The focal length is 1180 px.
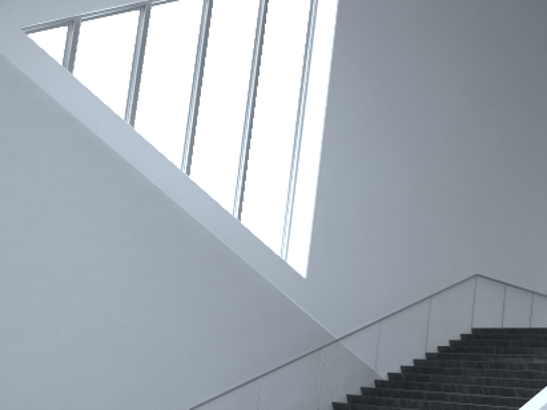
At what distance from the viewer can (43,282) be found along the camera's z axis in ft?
53.5

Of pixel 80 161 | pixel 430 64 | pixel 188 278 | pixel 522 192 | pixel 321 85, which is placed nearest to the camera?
pixel 80 161

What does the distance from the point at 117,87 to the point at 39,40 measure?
1555 millimetres

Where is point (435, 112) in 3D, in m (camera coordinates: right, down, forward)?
(3.21, -1.83, 23.30)

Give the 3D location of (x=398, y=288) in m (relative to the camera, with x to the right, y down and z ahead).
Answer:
(2.36, 1.57, 22.23)

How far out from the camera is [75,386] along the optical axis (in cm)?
1665

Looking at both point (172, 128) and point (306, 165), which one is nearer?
point (172, 128)

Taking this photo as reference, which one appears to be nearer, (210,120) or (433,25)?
(210,120)

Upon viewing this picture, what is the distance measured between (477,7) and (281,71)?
18.7 feet

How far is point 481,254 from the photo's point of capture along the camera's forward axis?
24308 millimetres

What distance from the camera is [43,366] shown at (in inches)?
640

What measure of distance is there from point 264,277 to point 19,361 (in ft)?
16.2

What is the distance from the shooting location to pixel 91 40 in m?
17.9

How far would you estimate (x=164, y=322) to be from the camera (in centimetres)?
1791

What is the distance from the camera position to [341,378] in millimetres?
20912

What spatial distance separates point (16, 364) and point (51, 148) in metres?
3.01

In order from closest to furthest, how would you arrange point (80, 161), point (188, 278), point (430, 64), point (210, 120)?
point (80, 161) → point (188, 278) → point (210, 120) → point (430, 64)

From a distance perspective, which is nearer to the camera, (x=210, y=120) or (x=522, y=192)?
(x=210, y=120)

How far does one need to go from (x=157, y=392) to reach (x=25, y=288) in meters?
2.87

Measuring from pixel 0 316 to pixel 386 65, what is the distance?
31.3ft

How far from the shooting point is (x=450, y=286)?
76.9 feet

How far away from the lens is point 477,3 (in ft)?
80.4

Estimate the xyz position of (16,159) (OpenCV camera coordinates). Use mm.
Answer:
(-3492, -624, 16066)
